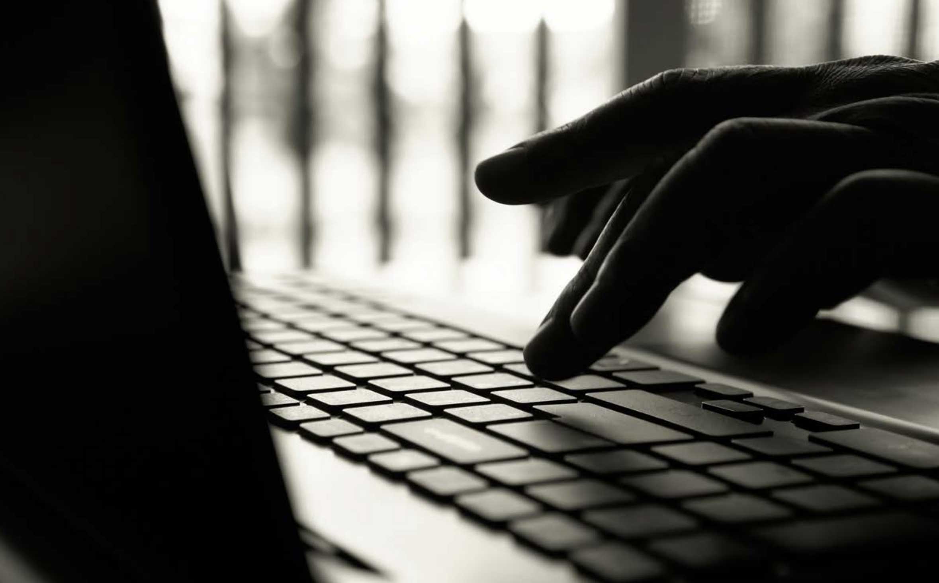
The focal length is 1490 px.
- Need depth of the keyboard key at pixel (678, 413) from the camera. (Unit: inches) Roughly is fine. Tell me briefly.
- Depth: 9 inches.
